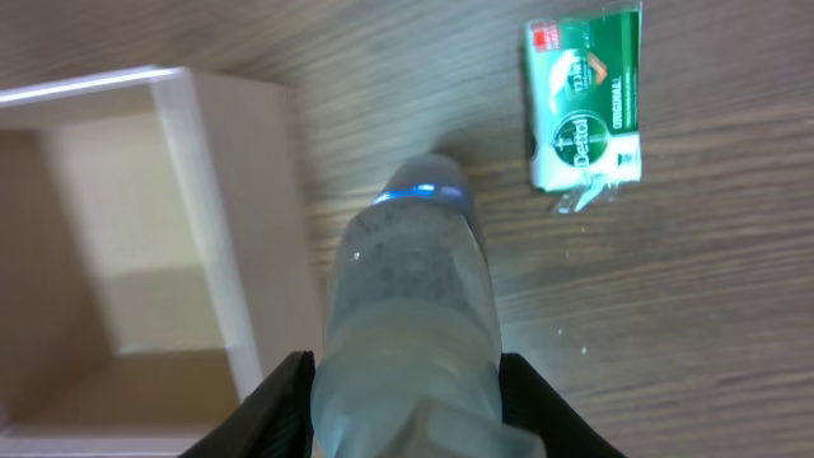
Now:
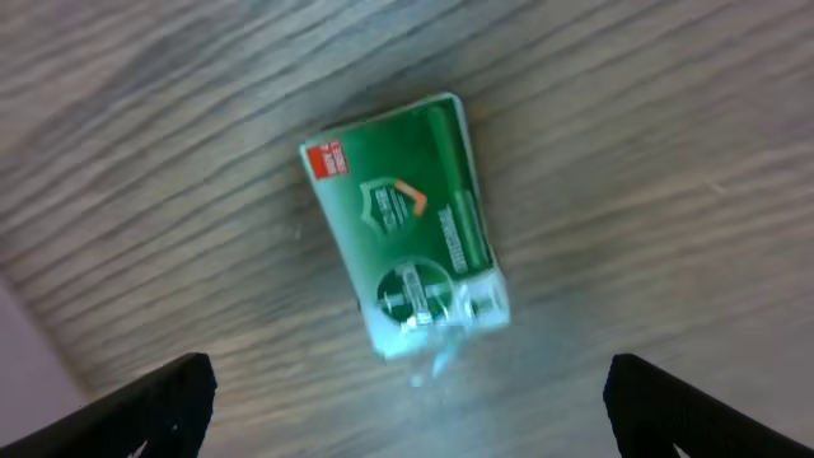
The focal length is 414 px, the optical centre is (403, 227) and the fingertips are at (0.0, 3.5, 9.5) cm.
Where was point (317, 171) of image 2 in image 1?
[537, 45]
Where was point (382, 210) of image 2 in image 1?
[574, 78]
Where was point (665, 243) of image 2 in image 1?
[760, 157]
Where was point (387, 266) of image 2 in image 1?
[567, 115]
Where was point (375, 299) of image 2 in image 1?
[552, 139]
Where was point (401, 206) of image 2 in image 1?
[588, 77]
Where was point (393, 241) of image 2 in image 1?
[577, 99]
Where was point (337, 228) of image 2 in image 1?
[539, 87]
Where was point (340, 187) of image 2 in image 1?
[549, 59]
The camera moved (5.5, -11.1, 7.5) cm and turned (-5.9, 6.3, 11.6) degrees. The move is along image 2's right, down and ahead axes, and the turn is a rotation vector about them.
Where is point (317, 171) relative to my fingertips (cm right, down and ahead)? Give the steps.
In image 1: (537, 45)
Lens distortion: small
Without the rotation = (537, 45) rotated by (5.9, -6.3, -11.6) degrees = (450, -23)
Parallax in y = -23 - 171 = -194 px
Pixels from centre = -23 - 227 = -250 px
Depth = (focal length · move down - pixels from centre · move ahead) / parallax = (414 · (-11.1) - (-250) · 7.5) / (-194) = (-4595.4 - (-1875)) / (-194) = -2720.4 / (-194) = 14.0 cm
Right of the camera = (x - centre x) · depth / focal length = (317 - 403) · 14.0 / 414 = -2.9 cm
Down from the camera = (y - centre y) · depth / focal length = (171 - 227) · 14.0 / 414 = -1.9 cm
Offset = (right, down, depth) - fingertips = (-2.9, -1.9, 14.0) - (0.0, 3.5, 9.5) = (-2.9, -5.4, 4.5) cm
Would the fingertips close on that exact spot? no
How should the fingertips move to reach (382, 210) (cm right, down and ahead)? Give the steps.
In image 1: (574, 78)
Lens distortion: small
Without the rotation = (574, 78) rotated by (5.9, -6.3, -11.6) degrees = (492, 7)
Parallax in y = 7 - 210 = -203 px
Pixels from centre = 7 - 227 = -220 px
Depth = (focal length · move down - pixels from centre · move ahead) / parallax = (414 · (-11.1) - (-220) · 7.5) / (-203) = (-4595.4 - (-1650)) / (-203) = -2945.4 / (-203) = 14.5 cm
Right of the camera = (x - centre x) · depth / focal length = (382 - 403) · 14.5 / 414 = -0.7 cm
Down from the camera = (y - centre y) · depth / focal length = (210 - 227) · 14.5 / 414 = -0.6 cm
Offset = (right, down, depth) - fingertips = (-0.7, -0.6, 14.5) - (0.0, 3.5, 9.5) = (-0.7, -4.1, 5.0) cm
Would the fingertips close on that exact spot? no
